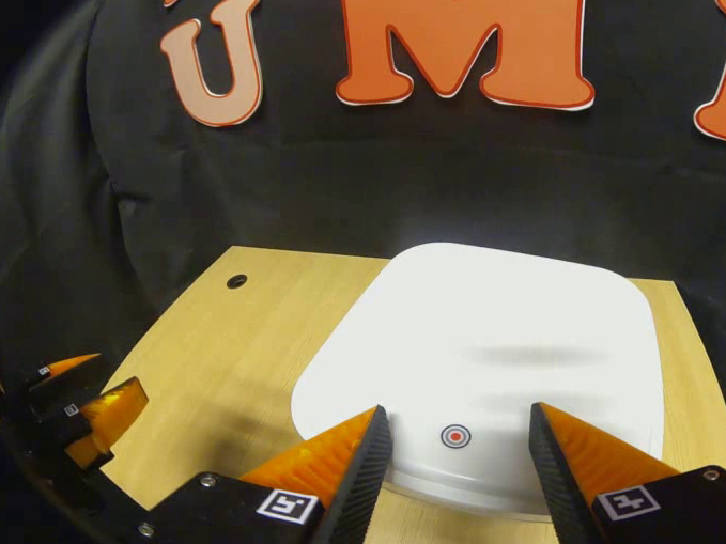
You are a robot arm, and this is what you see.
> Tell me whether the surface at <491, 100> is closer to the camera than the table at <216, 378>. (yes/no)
Yes
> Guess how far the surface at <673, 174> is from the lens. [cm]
~33.2 cm
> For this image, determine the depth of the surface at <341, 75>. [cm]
~42.9 cm
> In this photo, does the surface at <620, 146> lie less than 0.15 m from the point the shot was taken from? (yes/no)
No
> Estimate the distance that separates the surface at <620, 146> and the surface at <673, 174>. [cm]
~9.7 cm
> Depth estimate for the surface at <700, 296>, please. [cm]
~44.3 cm
